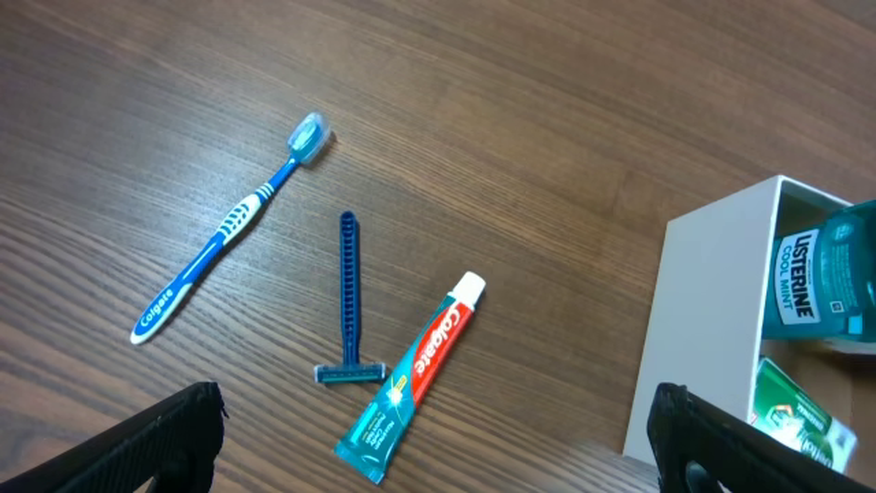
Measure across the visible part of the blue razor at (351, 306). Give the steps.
Physical span: about 11.3 cm
Edge pixels: (351, 212), (351, 381)
Span in pixels = 381 - 212 = 169 px
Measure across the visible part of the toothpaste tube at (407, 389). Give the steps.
Physical span: about 14.3 cm
Edge pixels: (356, 467), (481, 279)
Span in pixels = sqrt((481 - 356)^2 + (467 - 279)^2) = 226 px
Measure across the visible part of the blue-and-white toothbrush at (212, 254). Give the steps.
Physical span: about 18.8 cm
Edge pixels: (138, 344), (325, 119)
Span in pixels = sqrt((325 - 138)^2 + (344 - 119)^2) = 293 px
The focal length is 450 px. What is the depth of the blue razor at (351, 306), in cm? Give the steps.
Depth = focal length * physical span / span in pixels = 450 * 11.3 / 169 = 30.1 cm
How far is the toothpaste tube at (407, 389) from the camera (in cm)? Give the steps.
Depth = focal length * physical span / span in pixels = 450 * 14.3 / 226 = 28.5 cm
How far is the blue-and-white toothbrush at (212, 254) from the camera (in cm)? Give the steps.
Depth = focal length * physical span / span in pixels = 450 * 18.8 / 293 = 28.9 cm
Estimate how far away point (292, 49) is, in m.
0.342
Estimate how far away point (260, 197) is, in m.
0.301
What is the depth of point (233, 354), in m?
0.283
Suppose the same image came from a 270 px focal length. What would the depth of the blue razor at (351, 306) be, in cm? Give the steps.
Depth = focal length * physical span / span in pixels = 270 * 11.3 / 169 = 18.1 cm
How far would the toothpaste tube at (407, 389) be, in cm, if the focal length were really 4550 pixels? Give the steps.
Depth = focal length * physical span / span in pixels = 4550 * 14.3 / 226 = 287.9 cm
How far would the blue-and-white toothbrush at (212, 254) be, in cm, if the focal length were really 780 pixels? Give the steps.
Depth = focal length * physical span / span in pixels = 780 * 18.8 / 293 = 50.0 cm
